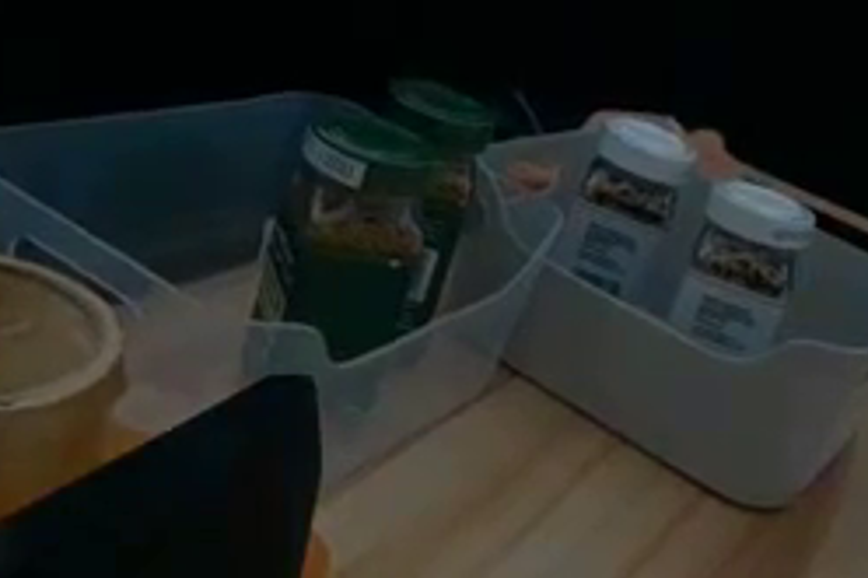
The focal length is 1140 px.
The true length of the white-lidded jar at (x=729, y=306), not its pixel size, is 6.7 centimetres.
From the image, the width of the white-lidded jar at (x=729, y=306) is estimated at 4.2 centimetres.
